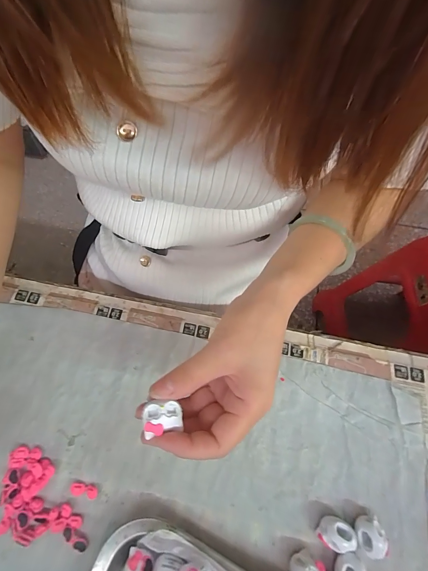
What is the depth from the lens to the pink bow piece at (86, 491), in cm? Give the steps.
Edges: (69, 487), (98, 493)
True size parallel to the image plane ≈ 2.5 cm
Apparent size = √((98 − 69)² + (493 − 487)²) = 30 px
Focal length ≈ 290 px
Distance from the camera = focal length × true size ÷ apparent size = 290 × 2.5 ÷ 30 = 24.2 cm
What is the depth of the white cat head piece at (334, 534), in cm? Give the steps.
Edges: (319, 523), (357, 547)
True size parallel to the image plane ≈ 3.6 cm
Apparent size = √((357 − 319)² + (547 − 523)²) = 45 px
Distance from the camera = focal length × true size ÷ apparent size = 290 × 3.6 ÷ 45 = 23.2 cm
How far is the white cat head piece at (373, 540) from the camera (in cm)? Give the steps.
Edges: (364, 515), (379, 560)
True size parallel to the image plane ≈ 3.7 cm
Apparent size = √((379 − 364)² + (560 − 515)²) = 47 px
Distance from the camera = focal length × true size ÷ apparent size = 290 × 3.7 ÷ 47 = 22.8 cm
